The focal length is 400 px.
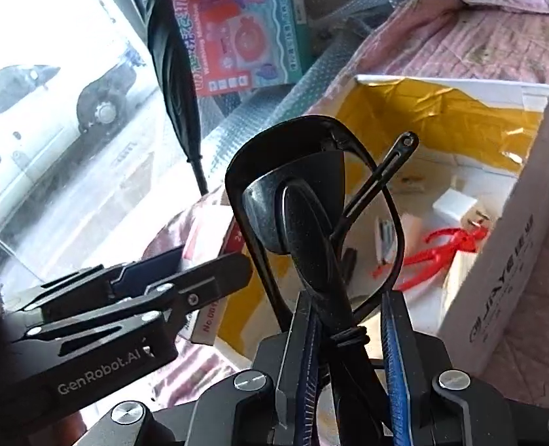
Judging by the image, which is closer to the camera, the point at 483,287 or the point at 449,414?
the point at 449,414

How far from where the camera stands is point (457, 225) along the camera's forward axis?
13.84 inches

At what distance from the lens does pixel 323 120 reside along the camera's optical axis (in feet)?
0.429

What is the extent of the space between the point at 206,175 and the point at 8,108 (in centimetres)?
412.9

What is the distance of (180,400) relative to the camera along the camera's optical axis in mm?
413

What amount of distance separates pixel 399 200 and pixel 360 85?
134 mm

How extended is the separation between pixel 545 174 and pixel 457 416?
0.850 ft

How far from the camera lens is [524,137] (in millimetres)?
312

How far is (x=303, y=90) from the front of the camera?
0.674m

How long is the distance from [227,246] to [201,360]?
0.917 ft

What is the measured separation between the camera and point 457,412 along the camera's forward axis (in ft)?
0.222

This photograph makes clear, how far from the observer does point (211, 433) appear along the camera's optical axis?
2.61 inches

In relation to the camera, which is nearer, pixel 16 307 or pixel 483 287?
pixel 16 307

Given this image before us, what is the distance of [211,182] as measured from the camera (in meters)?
0.687

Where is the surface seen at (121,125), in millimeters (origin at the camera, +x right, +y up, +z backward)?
(-1727, 1039, -4157)

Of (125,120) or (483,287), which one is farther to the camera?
(125,120)

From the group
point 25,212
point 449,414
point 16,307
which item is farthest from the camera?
point 25,212

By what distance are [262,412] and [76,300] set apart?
0.506 ft

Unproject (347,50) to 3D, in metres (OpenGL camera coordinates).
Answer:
(0.126, 0.314, -0.676)

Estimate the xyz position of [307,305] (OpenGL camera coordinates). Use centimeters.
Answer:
(0.9, -2.3, -11.0)

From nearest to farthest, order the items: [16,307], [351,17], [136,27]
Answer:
[16,307] → [351,17] → [136,27]

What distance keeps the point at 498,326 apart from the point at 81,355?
272 mm

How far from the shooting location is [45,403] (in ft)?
0.357
